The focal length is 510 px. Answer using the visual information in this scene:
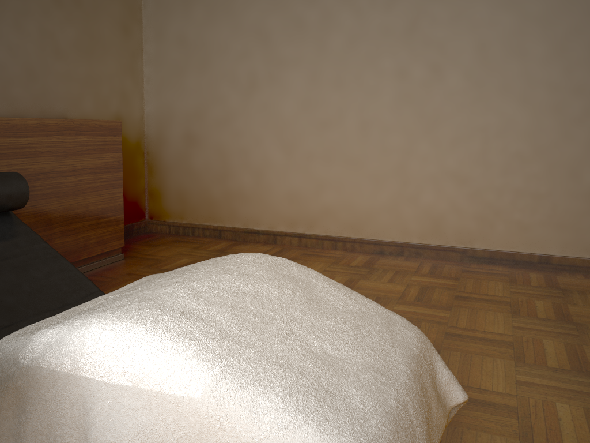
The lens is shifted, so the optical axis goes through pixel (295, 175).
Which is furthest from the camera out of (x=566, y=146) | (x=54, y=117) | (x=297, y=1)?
(x=297, y=1)

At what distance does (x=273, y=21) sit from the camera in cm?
364

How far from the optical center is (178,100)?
3987 mm

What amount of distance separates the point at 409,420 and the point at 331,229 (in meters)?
2.68

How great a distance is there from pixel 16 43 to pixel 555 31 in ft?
10.4

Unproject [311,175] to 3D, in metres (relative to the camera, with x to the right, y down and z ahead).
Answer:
(0.12, 0.00, 3.63)

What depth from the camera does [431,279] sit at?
2.91m

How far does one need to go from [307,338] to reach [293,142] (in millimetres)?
2712

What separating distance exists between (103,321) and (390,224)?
2714mm

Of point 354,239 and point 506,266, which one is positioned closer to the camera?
point 506,266

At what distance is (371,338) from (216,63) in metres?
3.08

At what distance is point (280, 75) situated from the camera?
12.0ft

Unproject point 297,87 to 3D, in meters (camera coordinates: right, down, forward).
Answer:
(0.01, -0.62, 3.61)

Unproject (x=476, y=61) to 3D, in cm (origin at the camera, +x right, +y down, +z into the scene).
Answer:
(113, -71, 316)

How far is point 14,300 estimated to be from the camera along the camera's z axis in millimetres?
1414

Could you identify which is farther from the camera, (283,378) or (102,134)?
(102,134)

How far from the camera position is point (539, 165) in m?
3.08

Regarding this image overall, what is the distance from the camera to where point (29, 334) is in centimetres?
101

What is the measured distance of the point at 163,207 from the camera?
13.5 feet

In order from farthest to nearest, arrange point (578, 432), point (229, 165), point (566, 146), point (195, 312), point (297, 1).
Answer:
point (229, 165)
point (297, 1)
point (566, 146)
point (578, 432)
point (195, 312)

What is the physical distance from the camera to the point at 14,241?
162cm

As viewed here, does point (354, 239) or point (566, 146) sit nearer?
point (566, 146)

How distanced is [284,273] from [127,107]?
3.04m
